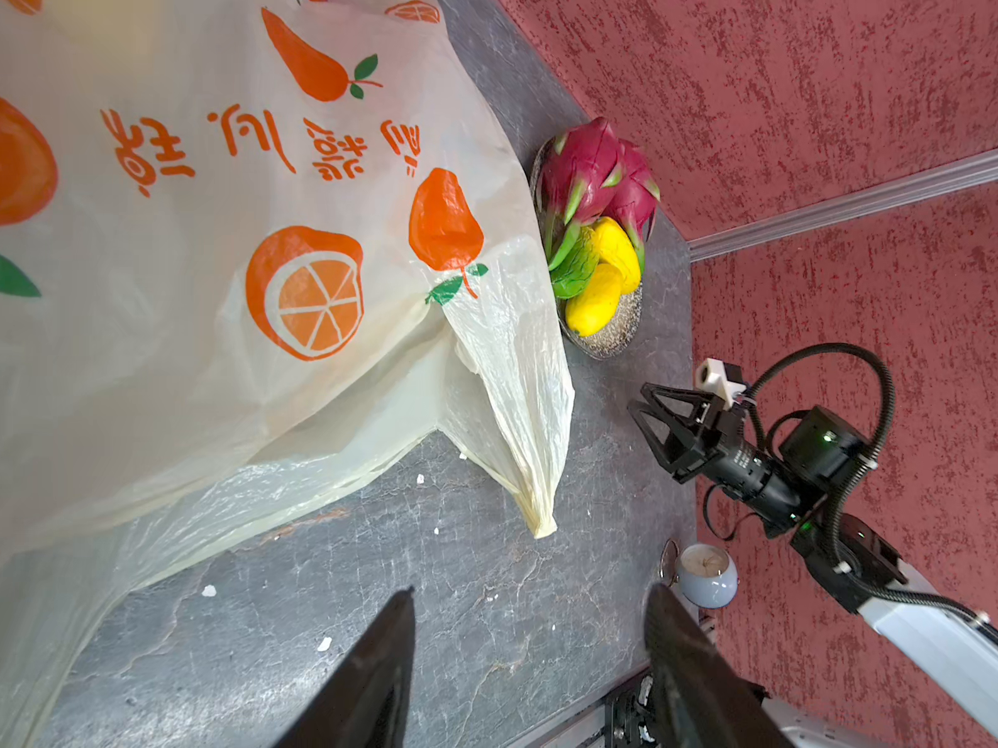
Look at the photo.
| the plastic bag near (231, 180) along-axis offset from the jaw tips (meters) | 0.112 |
| gripper line to the plastic bag near (231, 180), vertical (wrist cam) (meters) | up: 0.075 |
| fingertip-to-plastic bag near (231, 180) lateral offset (meters) | left: 0.114 |
